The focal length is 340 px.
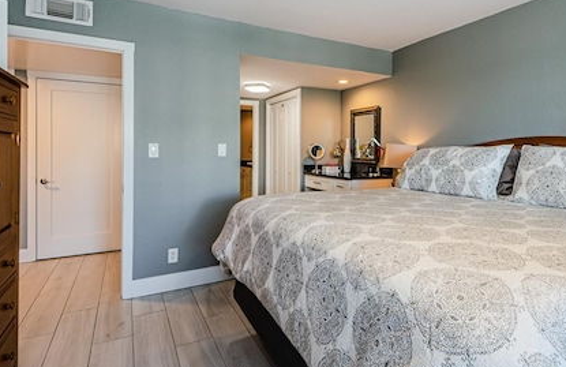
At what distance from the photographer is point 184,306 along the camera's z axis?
281 centimetres

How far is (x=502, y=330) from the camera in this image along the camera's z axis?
76 centimetres

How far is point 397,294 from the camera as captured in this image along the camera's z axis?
956 millimetres

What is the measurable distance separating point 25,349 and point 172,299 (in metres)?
0.89

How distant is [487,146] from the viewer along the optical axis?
2597 millimetres

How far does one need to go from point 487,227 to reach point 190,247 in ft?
7.92

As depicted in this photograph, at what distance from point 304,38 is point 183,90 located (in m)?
1.32

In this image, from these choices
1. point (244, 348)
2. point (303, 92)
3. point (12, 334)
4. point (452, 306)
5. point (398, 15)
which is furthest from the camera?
point (303, 92)

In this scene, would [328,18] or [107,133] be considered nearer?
[328,18]

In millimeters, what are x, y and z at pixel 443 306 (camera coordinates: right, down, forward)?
(401, 298, 843)

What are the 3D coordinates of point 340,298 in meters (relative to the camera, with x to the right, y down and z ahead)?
(0.20, 0.37, 1.18)

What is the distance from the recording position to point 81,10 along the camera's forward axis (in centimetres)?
259

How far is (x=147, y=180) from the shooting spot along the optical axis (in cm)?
296

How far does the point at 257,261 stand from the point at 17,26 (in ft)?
7.54

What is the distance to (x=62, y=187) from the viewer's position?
408cm

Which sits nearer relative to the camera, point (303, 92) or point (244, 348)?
point (244, 348)

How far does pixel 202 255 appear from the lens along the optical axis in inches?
126

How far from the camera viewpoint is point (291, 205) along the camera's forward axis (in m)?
1.99

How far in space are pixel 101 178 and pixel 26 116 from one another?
93cm

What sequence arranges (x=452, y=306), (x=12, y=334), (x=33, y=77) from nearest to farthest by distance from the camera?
1. (x=452, y=306)
2. (x=12, y=334)
3. (x=33, y=77)

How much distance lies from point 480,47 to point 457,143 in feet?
2.93

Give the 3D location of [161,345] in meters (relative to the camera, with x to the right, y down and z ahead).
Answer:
(-0.70, 0.95, 2.28)

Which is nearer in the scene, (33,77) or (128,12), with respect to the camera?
(128,12)
